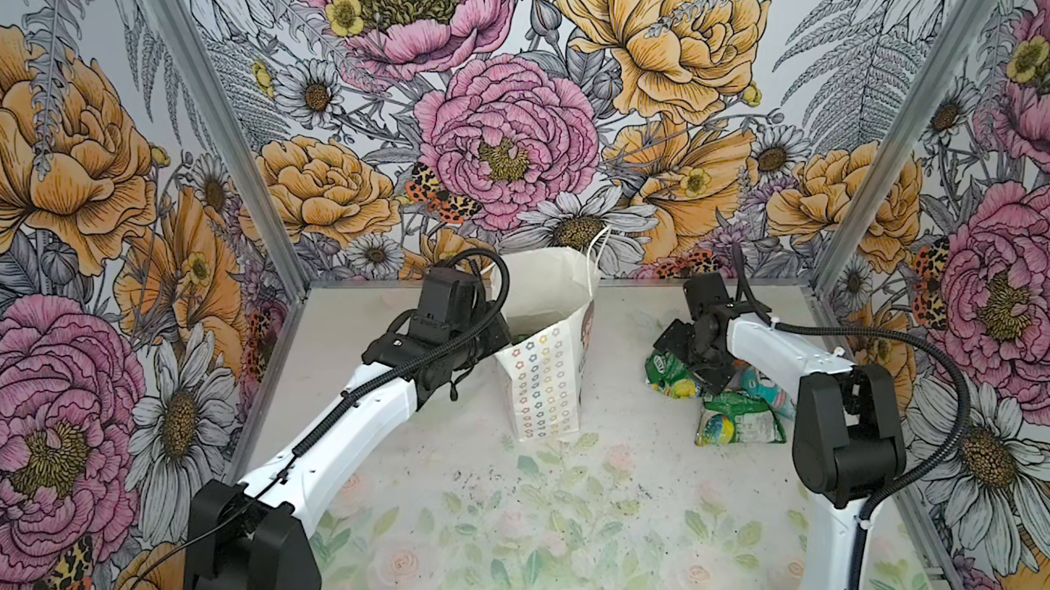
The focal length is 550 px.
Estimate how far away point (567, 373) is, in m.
0.880
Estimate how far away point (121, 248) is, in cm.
74.5
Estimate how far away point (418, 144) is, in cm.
101.3
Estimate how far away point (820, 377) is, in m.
0.579
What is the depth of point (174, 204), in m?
0.857
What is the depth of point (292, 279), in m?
1.232
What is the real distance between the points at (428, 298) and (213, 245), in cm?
55.7
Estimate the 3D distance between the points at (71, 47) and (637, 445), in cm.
97.6
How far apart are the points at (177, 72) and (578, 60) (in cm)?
63.4
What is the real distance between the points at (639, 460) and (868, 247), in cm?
64.9
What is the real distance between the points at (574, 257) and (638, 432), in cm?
34.2
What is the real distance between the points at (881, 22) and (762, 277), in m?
0.554
